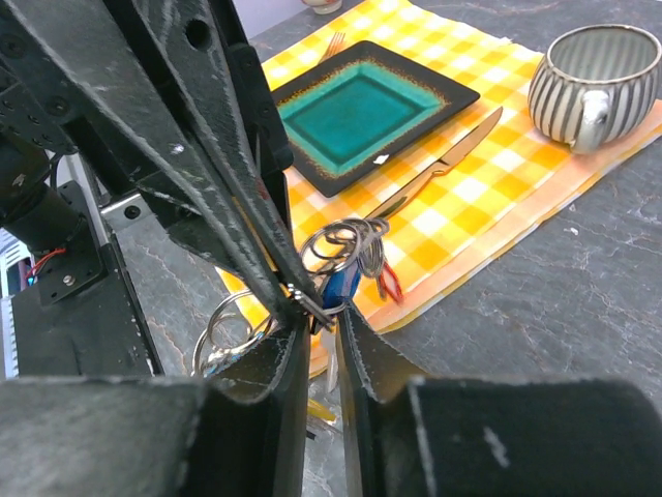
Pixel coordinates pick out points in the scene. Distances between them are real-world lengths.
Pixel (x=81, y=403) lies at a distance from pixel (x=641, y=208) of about 0.415 metres.
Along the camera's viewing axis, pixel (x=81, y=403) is 0.033 metres out.
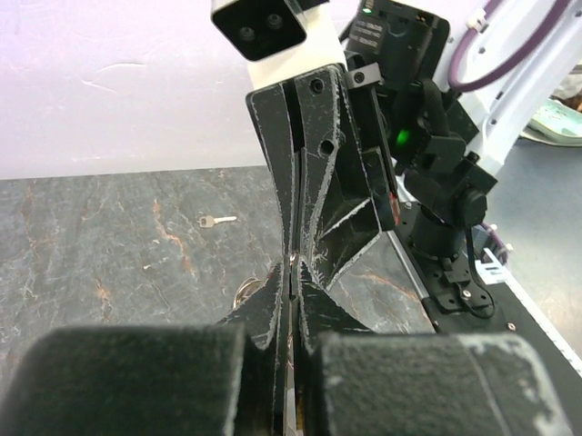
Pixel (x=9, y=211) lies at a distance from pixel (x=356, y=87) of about 0.566 metres.
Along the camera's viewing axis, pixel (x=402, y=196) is 0.549 metres out.
